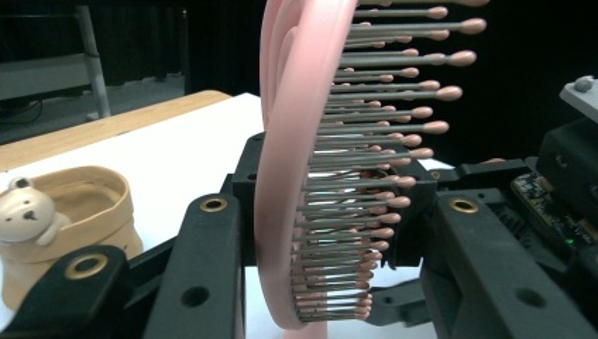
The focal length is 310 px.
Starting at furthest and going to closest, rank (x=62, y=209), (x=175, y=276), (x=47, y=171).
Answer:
(x=47, y=171)
(x=62, y=209)
(x=175, y=276)

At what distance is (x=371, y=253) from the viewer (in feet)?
0.29

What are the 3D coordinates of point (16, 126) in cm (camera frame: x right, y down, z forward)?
(-144.2, -22.2, 154.9)

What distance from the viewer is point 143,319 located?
63mm

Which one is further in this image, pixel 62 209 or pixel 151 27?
pixel 151 27

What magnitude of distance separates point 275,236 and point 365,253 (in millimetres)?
32

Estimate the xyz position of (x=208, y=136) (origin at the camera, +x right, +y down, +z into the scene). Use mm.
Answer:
(-135, -50, 455)

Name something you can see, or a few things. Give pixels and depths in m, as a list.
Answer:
- cup (90, 205): 0.235 m
- brush (289, 175): 0.065 m

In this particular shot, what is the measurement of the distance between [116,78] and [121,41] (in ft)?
0.82

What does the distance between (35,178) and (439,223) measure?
0.25 metres

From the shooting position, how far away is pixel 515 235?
15.9 centimetres

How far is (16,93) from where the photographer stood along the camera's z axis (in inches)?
53.01

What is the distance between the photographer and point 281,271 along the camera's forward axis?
0.248ft

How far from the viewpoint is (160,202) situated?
32.0cm

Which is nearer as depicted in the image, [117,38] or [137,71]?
[117,38]

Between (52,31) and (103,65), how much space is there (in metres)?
0.53

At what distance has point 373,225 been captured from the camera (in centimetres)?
8.5

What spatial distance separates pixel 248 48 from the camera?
1351mm
